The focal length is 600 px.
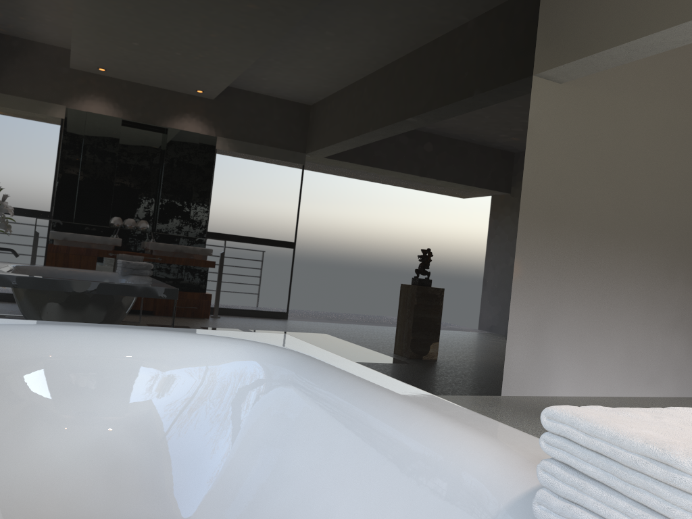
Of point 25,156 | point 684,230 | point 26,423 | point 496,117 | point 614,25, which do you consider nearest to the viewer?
point 26,423

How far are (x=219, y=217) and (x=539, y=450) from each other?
8.62ft

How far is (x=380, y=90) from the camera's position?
12.4 feet

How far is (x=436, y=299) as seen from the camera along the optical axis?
158 inches

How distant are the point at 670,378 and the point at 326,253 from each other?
3.33m

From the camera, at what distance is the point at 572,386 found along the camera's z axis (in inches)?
179

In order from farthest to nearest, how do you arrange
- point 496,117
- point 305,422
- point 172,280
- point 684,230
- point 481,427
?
point 684,230 > point 496,117 > point 172,280 > point 305,422 > point 481,427

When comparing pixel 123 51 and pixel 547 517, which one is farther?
pixel 123 51

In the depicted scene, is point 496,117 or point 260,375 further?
point 496,117

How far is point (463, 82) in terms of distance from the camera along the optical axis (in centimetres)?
406

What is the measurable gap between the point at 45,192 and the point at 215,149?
35.3 inches

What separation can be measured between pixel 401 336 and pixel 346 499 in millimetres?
2689

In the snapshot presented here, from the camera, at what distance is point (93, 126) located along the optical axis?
3.08 m

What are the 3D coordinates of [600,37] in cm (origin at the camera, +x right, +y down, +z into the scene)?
(161, -137, 380)

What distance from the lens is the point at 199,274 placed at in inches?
131

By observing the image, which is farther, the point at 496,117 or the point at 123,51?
the point at 496,117

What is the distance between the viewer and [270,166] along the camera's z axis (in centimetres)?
349

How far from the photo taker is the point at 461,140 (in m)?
4.07

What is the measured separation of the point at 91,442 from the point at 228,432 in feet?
1.30

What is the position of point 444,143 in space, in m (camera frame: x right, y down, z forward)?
(0.66, -0.74, 4.01)

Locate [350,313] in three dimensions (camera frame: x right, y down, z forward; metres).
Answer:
(0.03, 0.37, 3.73)

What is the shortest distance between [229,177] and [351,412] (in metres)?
2.27

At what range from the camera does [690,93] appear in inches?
200
